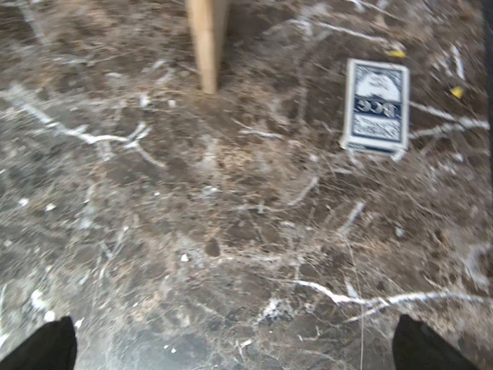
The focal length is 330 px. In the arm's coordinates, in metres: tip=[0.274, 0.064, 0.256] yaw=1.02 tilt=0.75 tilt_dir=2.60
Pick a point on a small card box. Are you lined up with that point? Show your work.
Small card box: at (374, 107)
Spot straight below the gripper: (234, 275)
Offset right in the picture ≈ 0.151 m
Offset up in the picture ≈ 0.161 m
Picture right, in the arm's axes = (cos(yaw), sin(yaw)) = (cos(1.02), sin(1.02)) = (0.523, 0.852)
Picture up, in the arm's axes = (-sin(yaw), cos(yaw)) = (-0.852, 0.523)
Move = offset right * picture right + offset up * picture up = 0.151 * (0.523, 0.852) + 0.161 * (-0.852, 0.523) = (-0.058, 0.213) m
Goal = tip + move = (0.274, 0.064) + (-0.058, 0.213) = (0.216, 0.277) m
Distance to move = sqrt((-0.058)^2 + 0.213^2) = 0.221 m
Lined up (within 0.02 m)? 0.221 >= 0.02, so no
